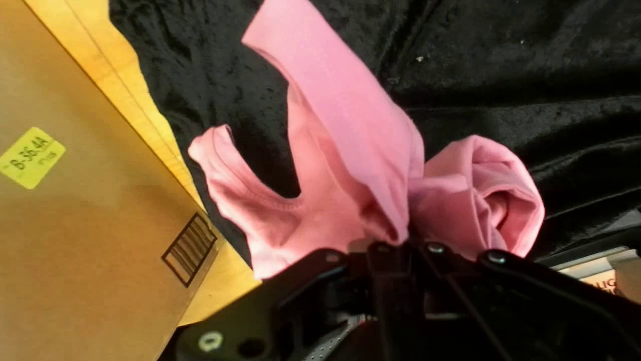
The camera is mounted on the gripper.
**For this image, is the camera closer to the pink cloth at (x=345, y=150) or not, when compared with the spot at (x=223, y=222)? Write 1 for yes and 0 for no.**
1

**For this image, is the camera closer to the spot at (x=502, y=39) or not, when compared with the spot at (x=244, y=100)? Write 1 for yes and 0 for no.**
1

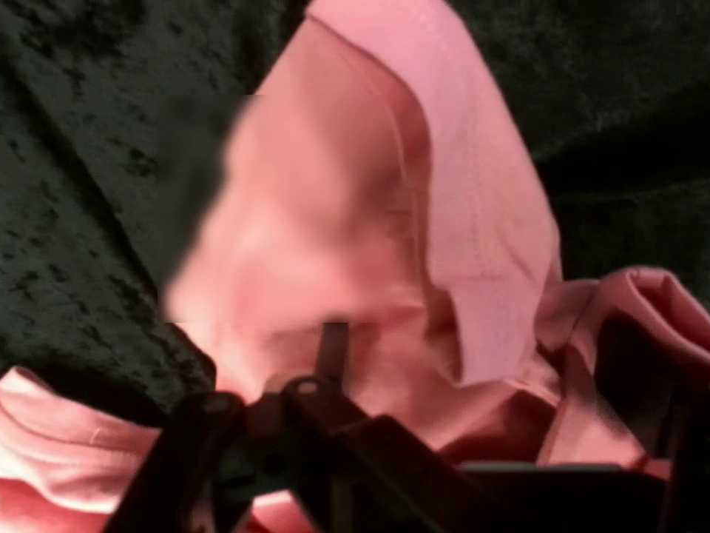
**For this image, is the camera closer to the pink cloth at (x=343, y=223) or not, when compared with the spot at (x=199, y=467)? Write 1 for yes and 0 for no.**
0

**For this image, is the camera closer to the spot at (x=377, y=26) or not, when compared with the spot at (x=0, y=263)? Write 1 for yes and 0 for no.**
1

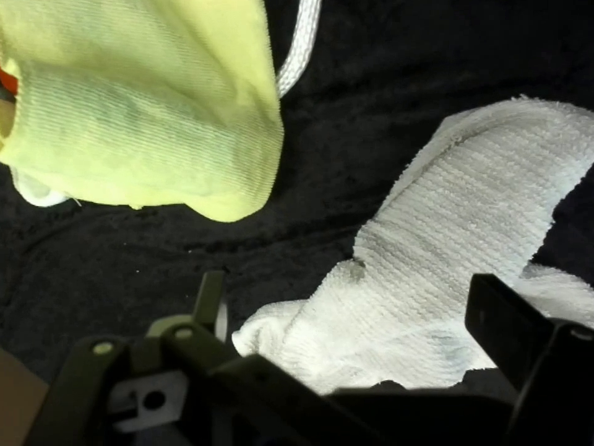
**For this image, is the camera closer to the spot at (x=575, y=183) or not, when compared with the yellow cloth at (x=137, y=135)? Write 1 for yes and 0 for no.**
0

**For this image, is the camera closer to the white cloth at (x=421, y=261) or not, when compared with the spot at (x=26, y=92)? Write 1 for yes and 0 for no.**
0

